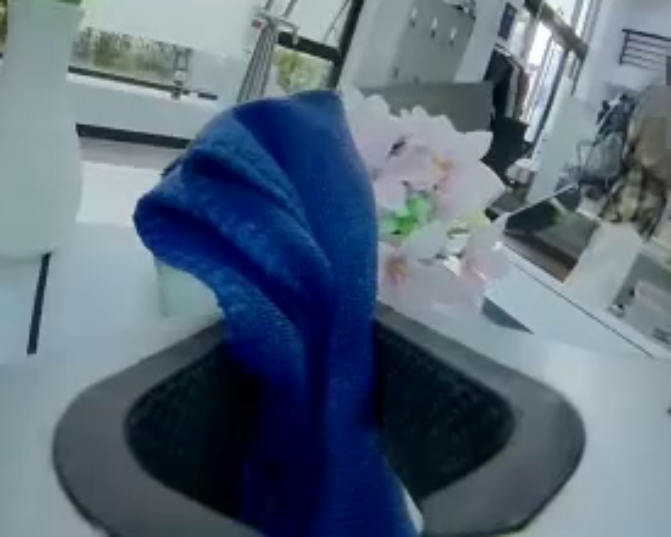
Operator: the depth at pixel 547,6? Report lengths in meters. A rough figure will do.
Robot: Its depth is about 4.2 m.
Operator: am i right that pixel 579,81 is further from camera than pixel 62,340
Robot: yes
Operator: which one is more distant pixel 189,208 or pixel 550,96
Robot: The farther one is pixel 550,96.
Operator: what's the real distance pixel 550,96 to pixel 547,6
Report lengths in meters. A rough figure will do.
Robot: Approximately 1.6 m.
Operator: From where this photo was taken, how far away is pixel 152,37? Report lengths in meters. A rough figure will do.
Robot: I'd estimate 2.1 m.
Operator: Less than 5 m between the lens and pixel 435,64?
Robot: yes
